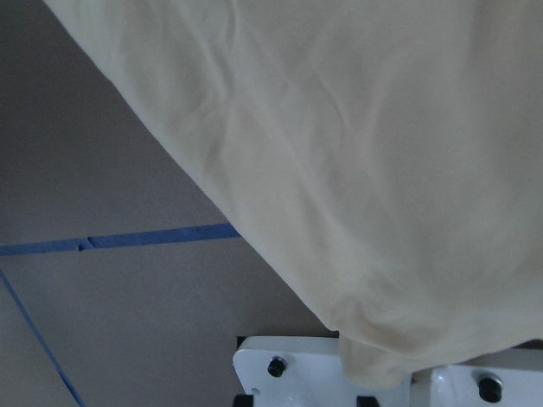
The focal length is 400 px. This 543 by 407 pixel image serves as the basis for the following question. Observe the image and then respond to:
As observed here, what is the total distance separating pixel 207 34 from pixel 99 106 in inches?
3.60

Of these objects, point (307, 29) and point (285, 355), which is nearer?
point (307, 29)

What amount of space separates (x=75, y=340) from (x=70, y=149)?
0.718 ft

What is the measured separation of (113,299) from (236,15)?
253 mm

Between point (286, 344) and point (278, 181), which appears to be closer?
point (278, 181)

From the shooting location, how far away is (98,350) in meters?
0.382

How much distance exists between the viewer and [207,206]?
0.245 metres

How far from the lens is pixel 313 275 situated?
22.6 cm

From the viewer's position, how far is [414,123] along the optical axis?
0.171 meters

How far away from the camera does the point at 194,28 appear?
19.3 centimetres

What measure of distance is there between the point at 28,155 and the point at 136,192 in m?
0.097

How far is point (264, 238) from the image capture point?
0.228m

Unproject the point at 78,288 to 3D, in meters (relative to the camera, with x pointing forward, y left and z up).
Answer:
(0.346, 0.167, -0.073)

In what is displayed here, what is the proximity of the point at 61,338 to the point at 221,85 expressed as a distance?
336mm

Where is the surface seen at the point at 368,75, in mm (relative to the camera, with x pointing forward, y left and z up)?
(170, -41, 55)

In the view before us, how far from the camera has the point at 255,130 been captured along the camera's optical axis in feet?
0.674

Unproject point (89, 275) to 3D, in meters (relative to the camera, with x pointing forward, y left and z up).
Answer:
(0.330, 0.150, -0.059)

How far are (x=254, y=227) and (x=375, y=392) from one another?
13.3cm

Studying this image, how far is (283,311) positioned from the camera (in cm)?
26.1

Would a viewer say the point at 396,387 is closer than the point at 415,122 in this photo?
No

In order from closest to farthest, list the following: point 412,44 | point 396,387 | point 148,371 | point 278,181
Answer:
point 412,44 < point 278,181 < point 396,387 < point 148,371

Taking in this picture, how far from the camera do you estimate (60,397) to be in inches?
18.48

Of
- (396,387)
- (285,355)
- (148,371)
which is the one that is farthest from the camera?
(148,371)
